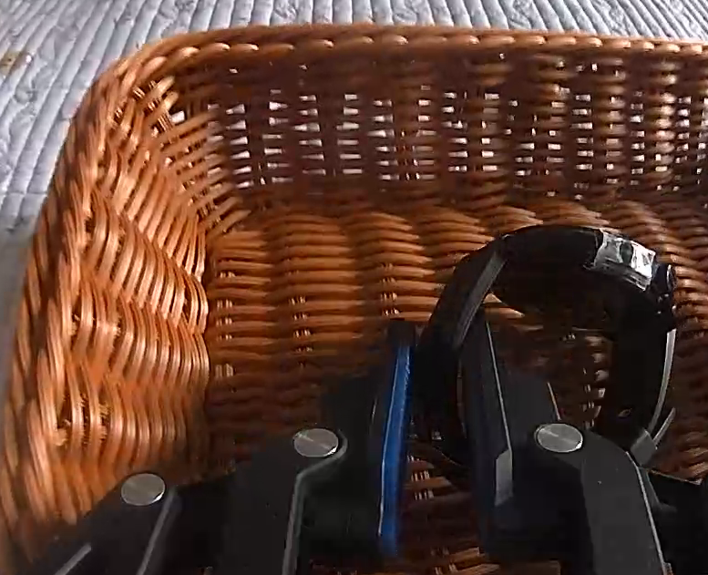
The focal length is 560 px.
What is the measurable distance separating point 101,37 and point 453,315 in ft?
0.801

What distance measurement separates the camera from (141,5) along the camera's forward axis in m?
0.268

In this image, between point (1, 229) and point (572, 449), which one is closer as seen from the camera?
point (572, 449)

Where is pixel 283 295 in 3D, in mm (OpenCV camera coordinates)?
(-21, 3, 167)

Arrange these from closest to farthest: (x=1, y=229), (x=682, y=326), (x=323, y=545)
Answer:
(x=323, y=545) < (x=682, y=326) < (x=1, y=229)

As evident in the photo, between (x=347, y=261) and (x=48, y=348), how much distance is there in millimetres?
97

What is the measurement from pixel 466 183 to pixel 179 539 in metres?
0.149

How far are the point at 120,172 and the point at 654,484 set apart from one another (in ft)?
0.446

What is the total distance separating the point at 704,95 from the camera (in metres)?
0.172

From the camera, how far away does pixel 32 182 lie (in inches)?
7.91

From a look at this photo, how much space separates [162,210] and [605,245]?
119 millimetres

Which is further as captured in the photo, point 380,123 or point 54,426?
point 380,123

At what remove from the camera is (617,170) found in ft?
0.612

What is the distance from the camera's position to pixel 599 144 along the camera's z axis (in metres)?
0.180

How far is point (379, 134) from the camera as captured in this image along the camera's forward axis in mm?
173

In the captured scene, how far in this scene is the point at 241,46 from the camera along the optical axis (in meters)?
0.152

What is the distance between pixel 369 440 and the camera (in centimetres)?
8.4

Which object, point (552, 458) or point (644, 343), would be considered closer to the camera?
point (552, 458)

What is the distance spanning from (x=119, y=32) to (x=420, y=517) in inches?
10.35

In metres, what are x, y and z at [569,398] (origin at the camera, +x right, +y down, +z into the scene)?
(0.057, 0.032, 0.143)

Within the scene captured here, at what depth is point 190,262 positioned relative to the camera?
167 millimetres

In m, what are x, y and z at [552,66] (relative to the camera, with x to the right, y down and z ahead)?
(0.063, -0.070, 0.162)

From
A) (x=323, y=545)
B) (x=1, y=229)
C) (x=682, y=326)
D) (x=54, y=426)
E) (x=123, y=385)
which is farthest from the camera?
(x=1, y=229)
